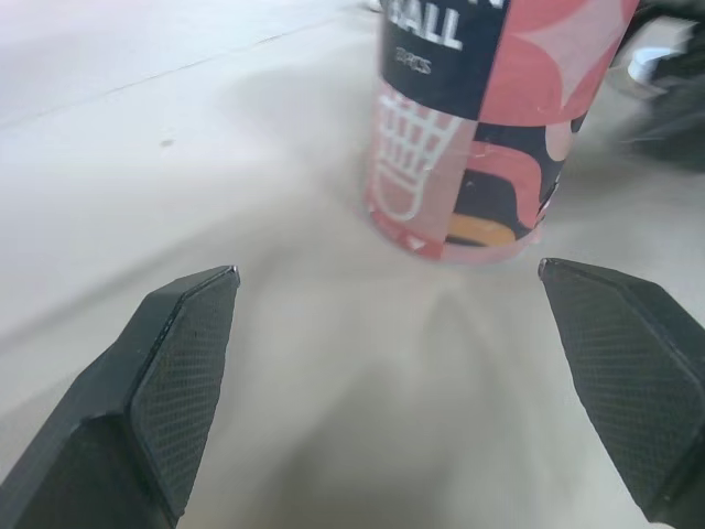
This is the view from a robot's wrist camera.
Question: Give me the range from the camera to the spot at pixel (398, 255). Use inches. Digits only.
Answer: 6.0

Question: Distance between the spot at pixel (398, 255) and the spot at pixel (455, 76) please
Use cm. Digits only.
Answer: 6.3

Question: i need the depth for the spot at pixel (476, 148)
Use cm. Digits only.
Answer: 12.0

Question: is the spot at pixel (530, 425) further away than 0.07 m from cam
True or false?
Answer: true

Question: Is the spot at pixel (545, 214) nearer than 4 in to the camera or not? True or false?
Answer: false

